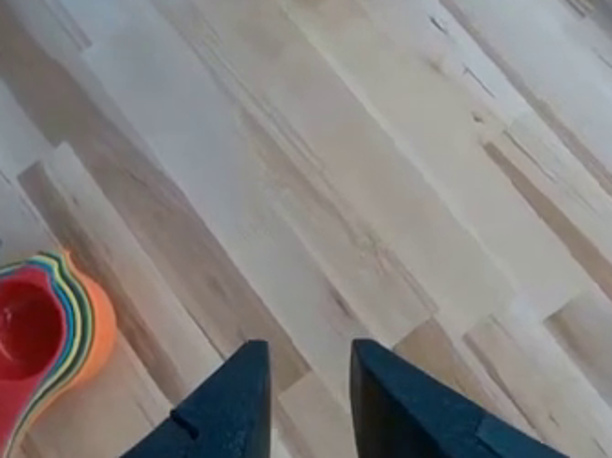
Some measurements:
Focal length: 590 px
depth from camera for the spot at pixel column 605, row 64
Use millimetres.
417mm

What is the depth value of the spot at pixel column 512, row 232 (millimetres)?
396mm

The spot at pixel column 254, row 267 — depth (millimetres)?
392mm

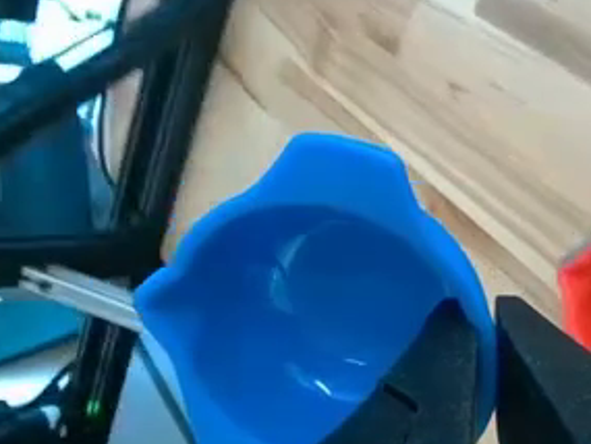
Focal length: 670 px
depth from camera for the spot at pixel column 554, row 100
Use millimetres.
291mm

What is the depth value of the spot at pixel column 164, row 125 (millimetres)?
569mm

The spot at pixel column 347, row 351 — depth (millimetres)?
121mm

